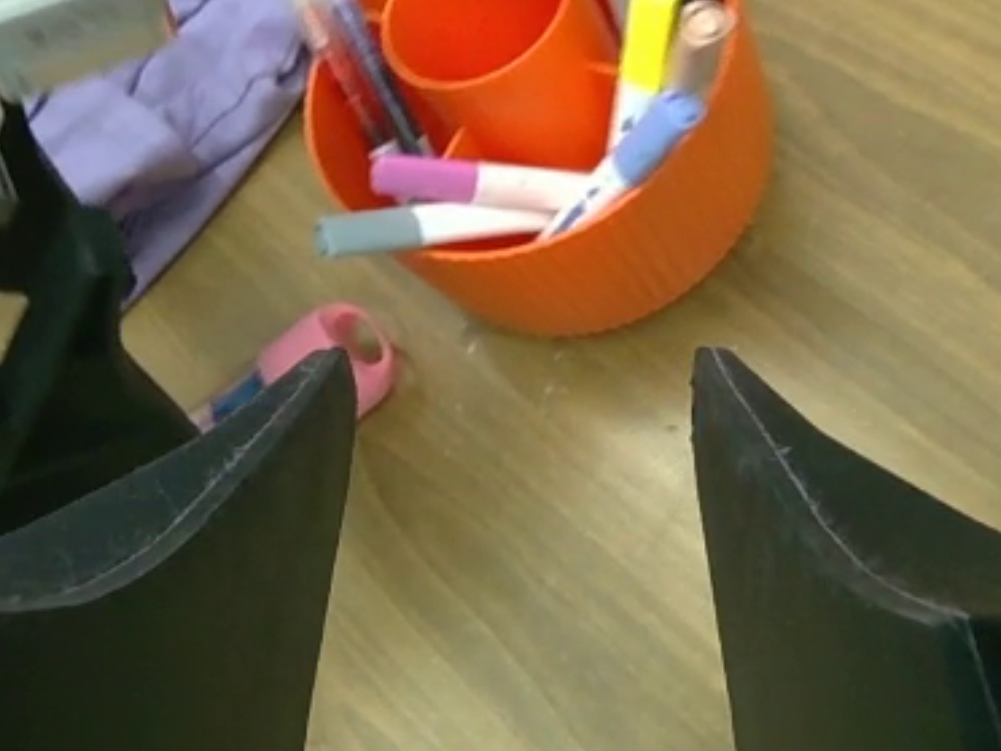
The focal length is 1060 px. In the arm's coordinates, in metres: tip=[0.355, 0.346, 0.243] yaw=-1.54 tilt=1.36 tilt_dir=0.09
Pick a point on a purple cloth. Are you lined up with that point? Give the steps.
Purple cloth: pixel (152, 138)
Spot straight below the gripper: (741, 607)
Gap right in the image ≈ -0.223 m
Gap up in the image ≈ 0.191 m
Image right, in the arm's axes = (cos(yaw), sin(yaw)) = (cos(-1.54), sin(-1.54)) = (0.031, -1.000)
Image up, in the arm's axes = (-sin(yaw), cos(yaw)) = (1.000, 0.031)
Move = gap right · image right + gap up · image up = -0.223 · (0.031, -1.000) + 0.191 · (1.000, 0.031) = (0.184, 0.229) m
Target = tip + move = (0.355, 0.346) + (0.184, 0.229) = (0.539, 0.575) m
Length of the move = √(0.184² + 0.229²) = 0.294 m
Lined up (within 0.02 m)? 0.294 ≥ 0.02, so no
